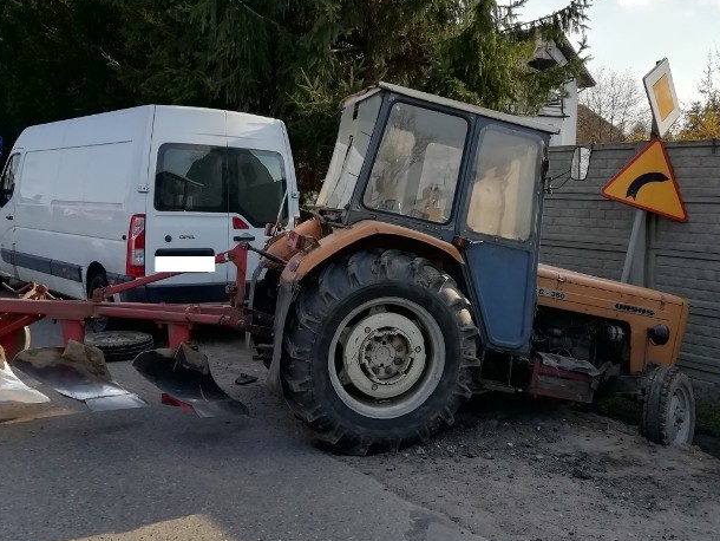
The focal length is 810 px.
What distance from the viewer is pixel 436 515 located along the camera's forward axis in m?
4.34

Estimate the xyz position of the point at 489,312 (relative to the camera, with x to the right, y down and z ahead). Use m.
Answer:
(0.90, 0.29, 5.65)

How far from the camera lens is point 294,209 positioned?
9.30 m

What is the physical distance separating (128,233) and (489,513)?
5.34 metres

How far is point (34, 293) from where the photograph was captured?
6261 millimetres

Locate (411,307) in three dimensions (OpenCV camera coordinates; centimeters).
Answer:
(33, 24, 524)

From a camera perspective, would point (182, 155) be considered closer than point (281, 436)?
No

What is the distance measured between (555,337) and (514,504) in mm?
2121

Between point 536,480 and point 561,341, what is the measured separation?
166 centimetres

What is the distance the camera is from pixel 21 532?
4.00 meters

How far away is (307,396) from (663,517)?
2.16m

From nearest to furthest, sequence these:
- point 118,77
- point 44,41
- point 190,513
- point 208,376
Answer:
point 190,513 < point 208,376 < point 118,77 < point 44,41

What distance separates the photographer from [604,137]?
25.9 m

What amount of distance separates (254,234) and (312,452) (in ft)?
13.8

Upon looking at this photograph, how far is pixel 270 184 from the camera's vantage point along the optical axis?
9161 mm

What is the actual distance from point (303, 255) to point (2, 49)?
2275cm

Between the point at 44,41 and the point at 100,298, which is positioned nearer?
the point at 100,298

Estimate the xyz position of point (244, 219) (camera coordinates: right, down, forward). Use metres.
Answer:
(-1.28, -0.57, 8.99)

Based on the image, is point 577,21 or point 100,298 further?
point 577,21

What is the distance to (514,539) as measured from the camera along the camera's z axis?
412 cm

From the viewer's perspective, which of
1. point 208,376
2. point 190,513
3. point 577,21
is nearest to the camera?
point 190,513

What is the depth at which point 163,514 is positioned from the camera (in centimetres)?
424

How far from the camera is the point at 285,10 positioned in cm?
1143
